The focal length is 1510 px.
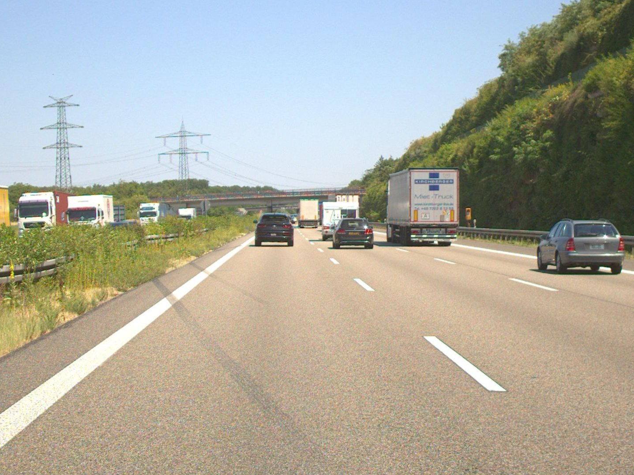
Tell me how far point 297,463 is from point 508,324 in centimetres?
1199

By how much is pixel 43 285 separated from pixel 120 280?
7.33m

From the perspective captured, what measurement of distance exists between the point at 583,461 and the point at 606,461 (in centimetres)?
17

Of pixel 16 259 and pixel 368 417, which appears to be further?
pixel 16 259

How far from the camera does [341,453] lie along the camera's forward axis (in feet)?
31.8

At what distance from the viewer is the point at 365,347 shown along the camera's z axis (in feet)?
57.6

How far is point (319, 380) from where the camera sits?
14.1 meters

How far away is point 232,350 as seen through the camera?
17.2 meters

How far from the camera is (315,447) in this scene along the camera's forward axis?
1002 centimetres

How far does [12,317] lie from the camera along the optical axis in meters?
19.5

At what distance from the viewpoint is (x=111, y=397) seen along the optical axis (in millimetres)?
12635

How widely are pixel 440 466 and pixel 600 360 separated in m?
7.24

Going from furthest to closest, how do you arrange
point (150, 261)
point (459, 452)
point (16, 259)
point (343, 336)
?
point (150, 261) > point (16, 259) > point (343, 336) > point (459, 452)

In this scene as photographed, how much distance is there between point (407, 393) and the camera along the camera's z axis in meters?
13.0

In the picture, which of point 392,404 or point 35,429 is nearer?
point 35,429

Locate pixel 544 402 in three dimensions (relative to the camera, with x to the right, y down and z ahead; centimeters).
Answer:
(187, 134, 1244)

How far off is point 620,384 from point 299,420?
12.7ft

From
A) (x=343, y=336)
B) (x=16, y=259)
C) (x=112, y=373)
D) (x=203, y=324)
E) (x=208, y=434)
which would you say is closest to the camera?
(x=208, y=434)

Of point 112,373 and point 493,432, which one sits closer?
point 493,432

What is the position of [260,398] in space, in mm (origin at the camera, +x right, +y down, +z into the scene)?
(-478, 1338, 12678)

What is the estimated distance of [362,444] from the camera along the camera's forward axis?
10.2 metres

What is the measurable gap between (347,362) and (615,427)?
5.10 metres

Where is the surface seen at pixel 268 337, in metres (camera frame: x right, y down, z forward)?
(-0.60, 1.24, 18.92)
